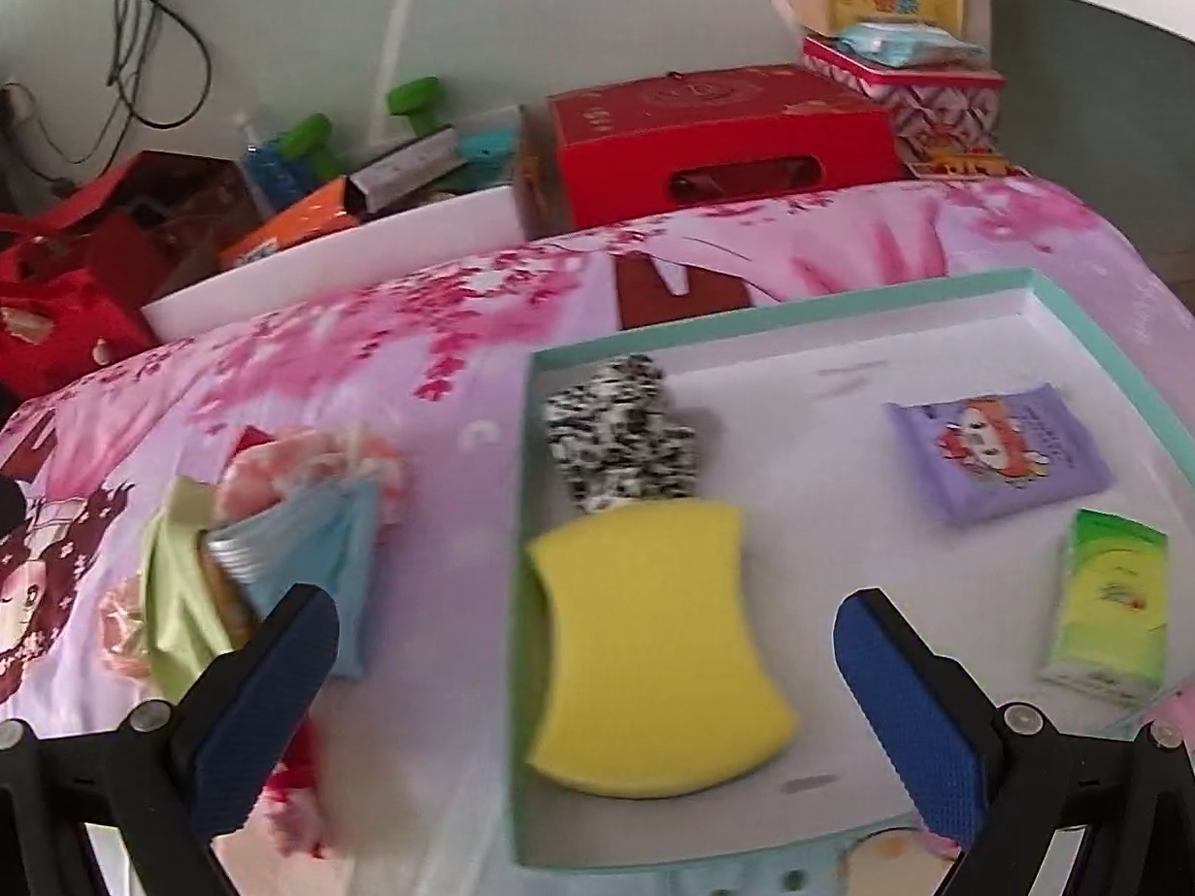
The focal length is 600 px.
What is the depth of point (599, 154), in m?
0.489
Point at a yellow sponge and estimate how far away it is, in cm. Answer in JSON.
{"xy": [648, 662], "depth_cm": 16.4}
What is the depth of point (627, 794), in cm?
14.7
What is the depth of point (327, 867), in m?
0.151
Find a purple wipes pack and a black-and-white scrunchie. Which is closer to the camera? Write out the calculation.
Purple wipes pack: at (998, 454), depth ≈ 19.1 cm
Black-and-white scrunchie: at (619, 433), depth ≈ 21.9 cm
Depths: 19.1 < 21.9
Answer: purple wipes pack
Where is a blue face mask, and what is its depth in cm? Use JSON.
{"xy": [322, 556], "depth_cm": 20.9}
